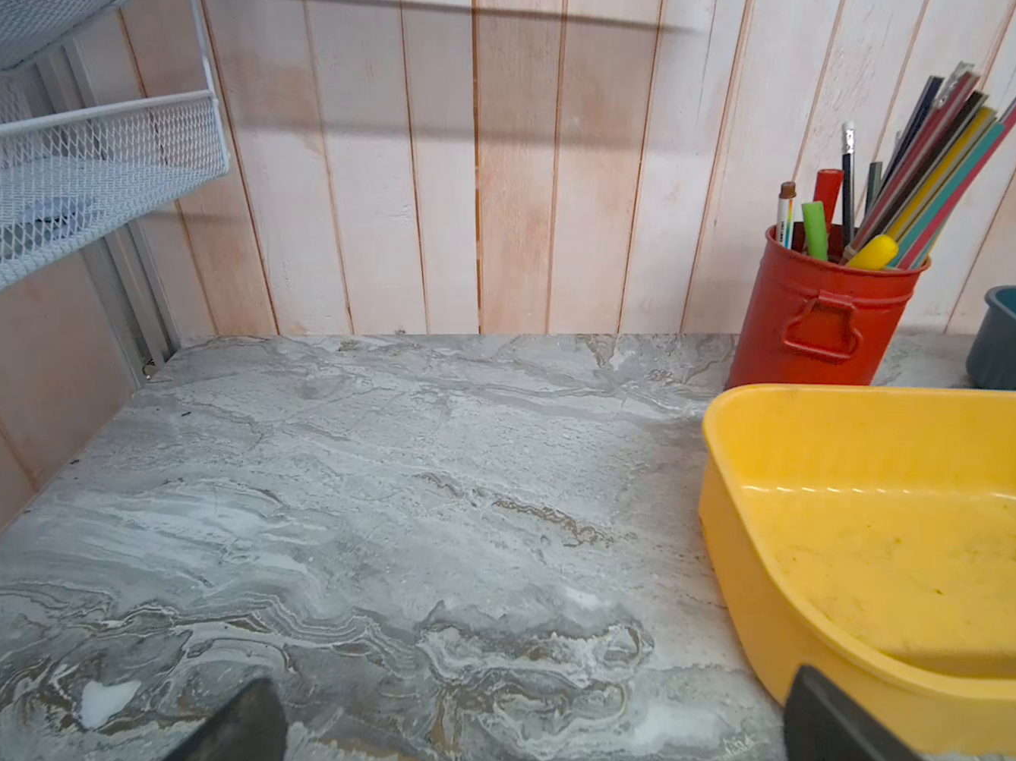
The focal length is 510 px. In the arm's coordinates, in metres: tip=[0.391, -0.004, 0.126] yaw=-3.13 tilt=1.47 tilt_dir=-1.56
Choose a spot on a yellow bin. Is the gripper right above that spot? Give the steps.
Yellow bin: at (1004, 558)
Where the gripper would land: below the picture
Offset right in the picture ≈ 0.255 m
Offset up in the picture ≈ 0.135 m
Picture right, in the arm's axes = (cos(yaw), sin(yaw)) = (cos(-3.13), sin(-3.13)) = (-1.000, -0.012)
Picture up, in the arm's axes = (-sin(yaw), cos(yaw)) = (0.012, -1.000)
Move = offset right × picture right + offset up × picture up = 0.255 × (-1.000, -0.012) + 0.135 × (0.012, -1.000) = (-0.253, -0.138) m
Goal = tip + move = (0.391, -0.004) + (-0.253, -0.138) = (0.138, -0.142) m
Distance to move = √((-0.253)² + (-0.138)²) = 0.288 m
Lined up (within 0.02 m)? 0.288 ≥ 0.02, so no
